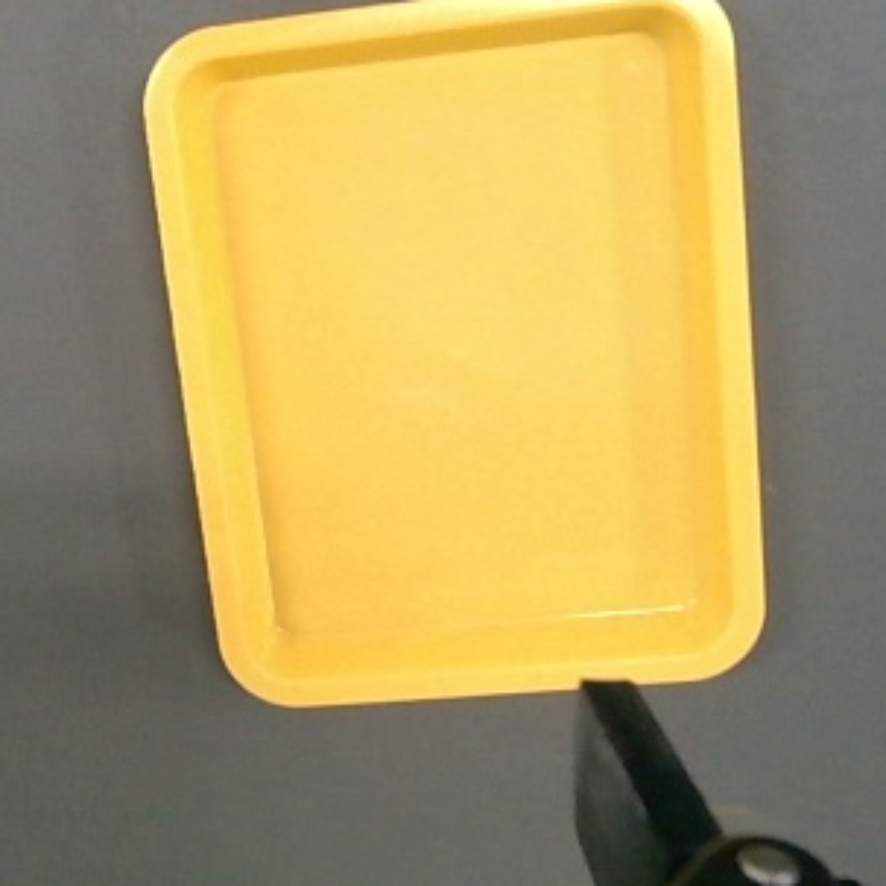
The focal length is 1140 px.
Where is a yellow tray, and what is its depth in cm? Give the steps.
Location: (454, 214)
Edge pixels: (432, 0), (490, 691)
Apparent size = √((490 - 432)² + (691 - 0)²) = 693 px
Real size ≈ 33.4 cm
Distance = focal length × real size / apparent size = 1140 × 33.4 / 693 = 54.9 cm
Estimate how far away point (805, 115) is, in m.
0.523
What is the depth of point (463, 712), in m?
0.591
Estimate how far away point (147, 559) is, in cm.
59.4
